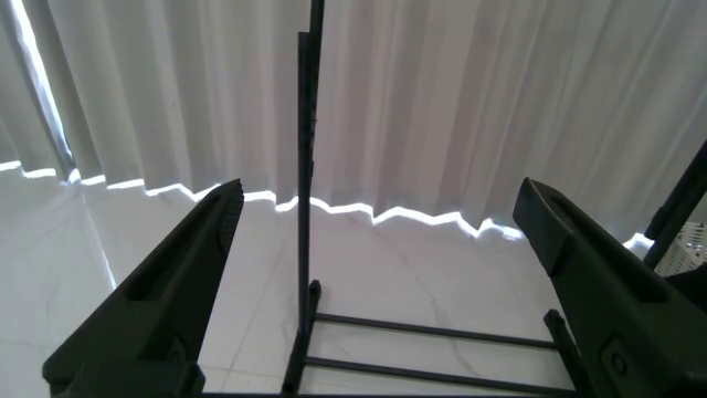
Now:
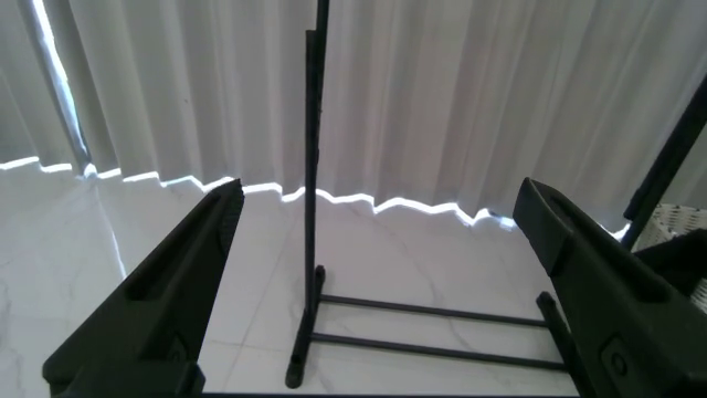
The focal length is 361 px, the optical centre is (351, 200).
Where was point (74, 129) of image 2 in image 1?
[58, 133]
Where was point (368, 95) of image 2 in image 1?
[367, 100]
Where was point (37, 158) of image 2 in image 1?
[19, 163]
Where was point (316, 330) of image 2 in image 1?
[310, 352]
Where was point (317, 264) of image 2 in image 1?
[312, 279]
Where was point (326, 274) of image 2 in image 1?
[322, 290]
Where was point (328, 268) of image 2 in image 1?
[324, 283]
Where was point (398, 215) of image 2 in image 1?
[398, 226]
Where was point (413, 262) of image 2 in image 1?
[414, 277]
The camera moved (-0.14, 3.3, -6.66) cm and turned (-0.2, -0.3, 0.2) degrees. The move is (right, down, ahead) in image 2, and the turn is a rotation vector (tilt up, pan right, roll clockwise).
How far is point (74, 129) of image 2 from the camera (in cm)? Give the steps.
In image 1: (58, 133)
Lens distortion: small
With the camera's turn undone = (58, 133) rotated by (0.2, 0.3, -0.2) degrees = (61, 133)
Shift in x = 61 - 74 = -13 px
Pixels from centre = 61 - 351 = -290 px
Depth = (focal length * move right - pixels from centre * move ahead) / shift = (361 * (-0.14) - (-290) * (-6.66)) / (-13) = (-50.54 - 1931.4) / (-13) = -1981.94 / (-13) = 152.5 cm
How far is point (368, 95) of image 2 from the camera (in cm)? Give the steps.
In image 1: (367, 100)
Lens distortion: small
With the camera's turn undone = (367, 100) rotated by (0.2, 0.3, -0.2) degrees = (369, 99)
Shift in y = 99 - 95 = 4 px, too small to triangulate
Depth by eye ≈ 142.6 cm
